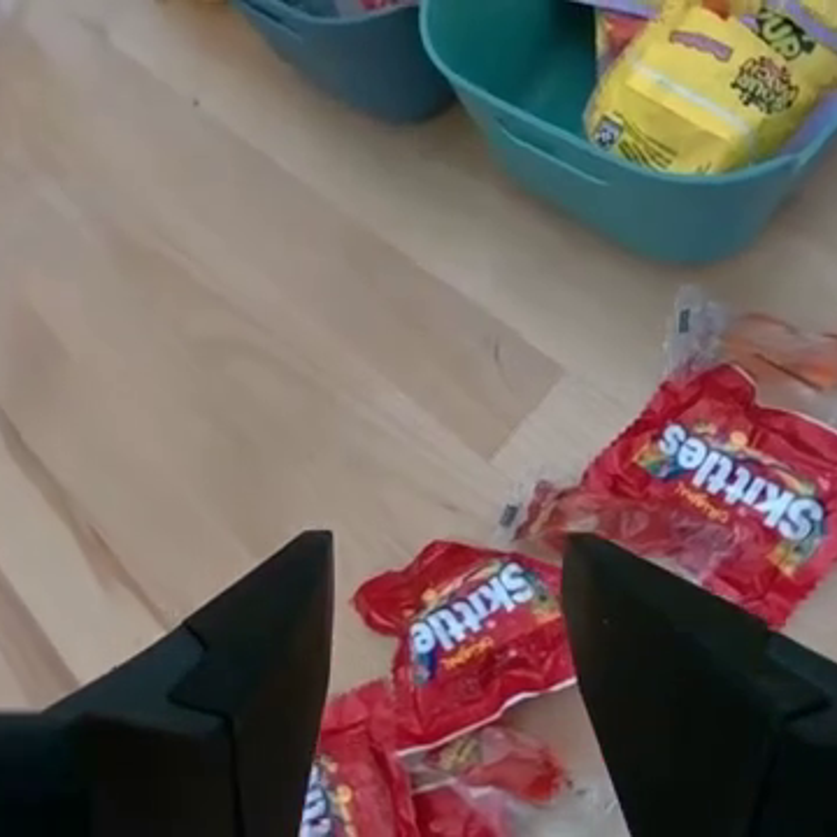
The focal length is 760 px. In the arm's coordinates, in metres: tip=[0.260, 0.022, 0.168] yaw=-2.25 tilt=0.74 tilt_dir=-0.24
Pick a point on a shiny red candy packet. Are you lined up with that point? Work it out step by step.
Shiny red candy packet: pixel (466, 605)
Going straight down, the gripper lands at: (591, 614)
Error right in the image ≈ -0.041 m
Error up in the image ≈ 0.003 m
Image right, in the arm's axes = (cos(yaw), sin(yaw)) = (cos(-2.25), sin(-2.25)) = (-0.628, -0.778)
Image up, in the arm's axes = (-sin(yaw), cos(yaw)) = (0.778, -0.628)
Move = error right × image right + error up × image up = -0.041 × (-0.628, -0.778) + 0.003 × (0.778, -0.628) = (0.028, 0.030) m
Target = tip + move = (0.260, 0.022) + (0.028, 0.030) = (0.288, 0.052) m
Length of the move = √(0.028² + 0.030²) = 0.041 m
Lined up (within 0.02 m)? 0.041 ≥ 0.02, so no
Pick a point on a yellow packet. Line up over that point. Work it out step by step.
Yellow packet: pixel (698, 103)
Going straight down, the gripper lands at: (591, 614)
Error right in the image ≈ 0.056 m
Error up in the image ≈ 0.181 m
Image right, in the arm's axes = (cos(yaw), sin(yaw)) = (cos(-2.25), sin(-2.25)) = (-0.628, -0.778)
Image up, in the arm's axes = (-sin(yaw), cos(yaw)) = (0.778, -0.628)
Move = error right × image right + error up × image up = 0.056 × (-0.628, -0.778) + 0.181 × (0.778, -0.628) = (0.106, -0.157) m
Target = tip + move = (0.260, 0.022) + (0.106, -0.157) = (0.366, -0.135) m
Length of the move = √(0.106² + (-0.157)²) = 0.189 m
Already lined up (within 0.02 m)? 0.189 ≥ 0.02, so no
